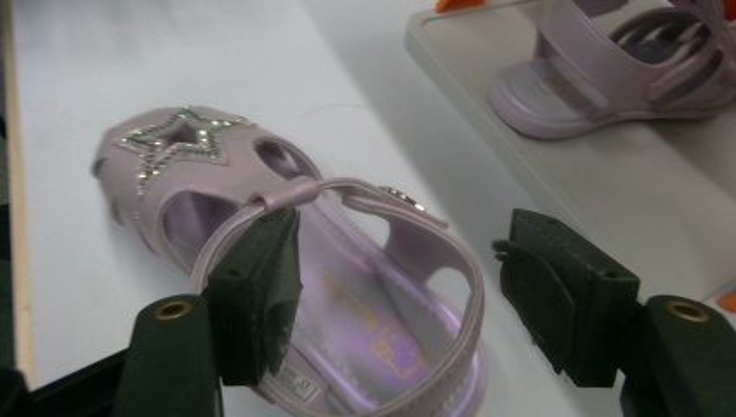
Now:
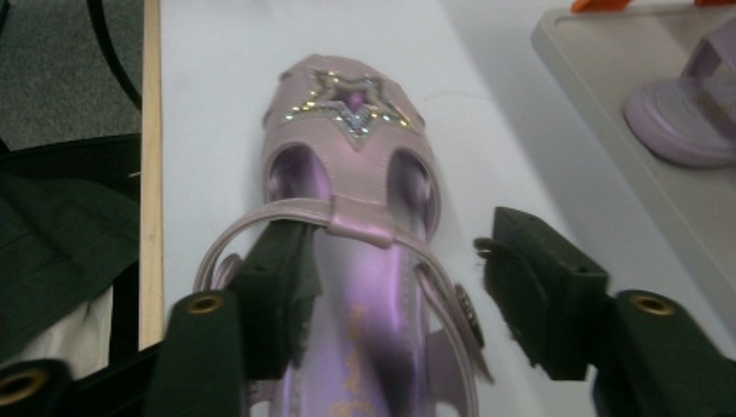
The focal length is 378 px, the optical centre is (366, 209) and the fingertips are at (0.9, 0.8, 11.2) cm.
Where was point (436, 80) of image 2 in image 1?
[312, 96]
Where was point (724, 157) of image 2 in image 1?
[577, 126]
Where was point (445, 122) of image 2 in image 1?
[324, 134]
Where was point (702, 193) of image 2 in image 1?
[566, 162]
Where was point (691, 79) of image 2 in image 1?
[541, 59]
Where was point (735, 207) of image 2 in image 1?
[595, 169]
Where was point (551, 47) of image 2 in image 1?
[420, 48]
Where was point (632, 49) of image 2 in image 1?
[495, 38]
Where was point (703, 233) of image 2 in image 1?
[569, 198]
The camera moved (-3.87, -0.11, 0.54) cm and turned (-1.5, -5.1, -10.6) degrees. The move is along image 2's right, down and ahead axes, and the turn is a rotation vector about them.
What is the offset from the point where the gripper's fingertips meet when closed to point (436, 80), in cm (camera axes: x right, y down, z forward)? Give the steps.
Same point in image 1: (312, 96)
Lens distortion: small
Corrected for the turn = (312, 96) rotated by (1.5, 5.1, 10.6) degrees = (368, 81)
Parallax in x = 368 − 436 = -68 px
Pixels from centre = 368 − 366 = 2 px
Depth = (focal length × move right − pixels from centre × move ahead) ÷ parallax = (378 × (-3.87) − 2 × 0.54) ÷ (-68) = (-1462.86 − 1.08) ÷ (-68) = -1463.94 ÷ (-68) = 21.5 cm
Right of the camera = (x − centre x) × depth ÷ focal length = (436 − 366) × 21.5 ÷ 378 = 4.0 cm
Down from the camera = (y − centre y) × depth ÷ focal length = (80 − 209) × 21.5 ÷ 378 = -7.3 cm
Offset = (right, down, depth) − fingertips = (4.0, -7.3, 21.5) − (0.9, 0.8, 11.2) = (3.1, -8.1, 10.3) cm
Is that point where the fingertips would close? no
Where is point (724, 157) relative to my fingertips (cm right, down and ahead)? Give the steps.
Same point in image 1: (577, 126)
Lens distortion: small
Corrected for the turn = (577, 126) rotated by (1.5, 5.1, 10.6) degrees = (638, 157)
Parallax in x = 638 − 724 = -86 px
Pixels from centre = 638 − 366 = 272 px
Depth = (focal length × move right − pixels from centre × move ahead) ÷ parallax = (378 × (-3.87) − 272 × 0.54) ÷ (-86) = (-1462.86 − 146.88) ÷ (-86) = -1609.74 ÷ (-86) = 18.7 cm
Right of the camera ≈ 17.9 cm
Down from the camera ≈ -2.6 cm
Offset = (right, down, depth) − fingertips = (17.9, -2.6, 18.7) − (0.9, 0.8, 11.2) = (17.0, -3.4, 7.5) cm
Is that point where the fingertips would close? no
